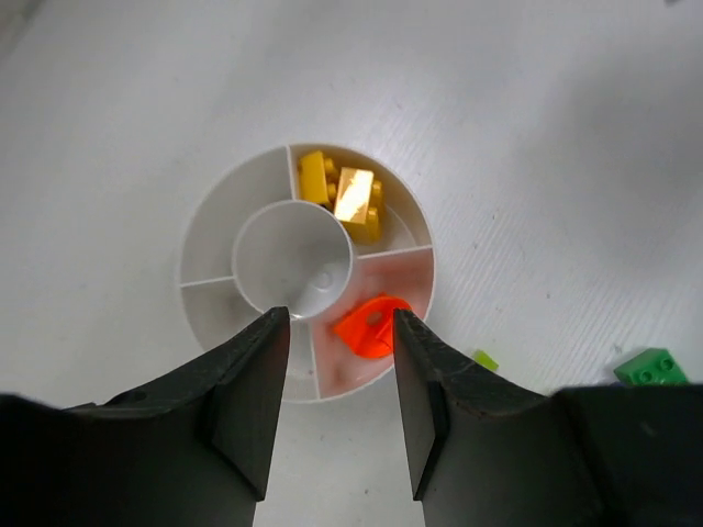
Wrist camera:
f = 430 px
How far do you reckon the orange brick at [371, 327] is from the dish at [198, 236], in cm? A rough figure will do. Say it as you would aloud.
Answer: Twelve centimetres.
From the yellow bricks at [346, 198], how far is the point at [411, 227], in cm? A rough figure will do. Say it as you would aloud.
Answer: Five centimetres.
distance from camera to the yellow bricks at [346, 198], in cm? A rough figure will do. Say it as you would aloud.
Answer: Twenty-four centimetres.
Is the point at [115, 144] at a shallower depth than the dish at [198, 236]? (Y/N)
Answer: N.
Is the distance from the camera to the point at [411, 227] smaller than the distance from the camera to the point at [238, 158]? (Y/N)
Answer: Y.
Tell which is farther away: the point at [225, 53] or the orange brick at [371, 327].
Answer: The point at [225, 53].
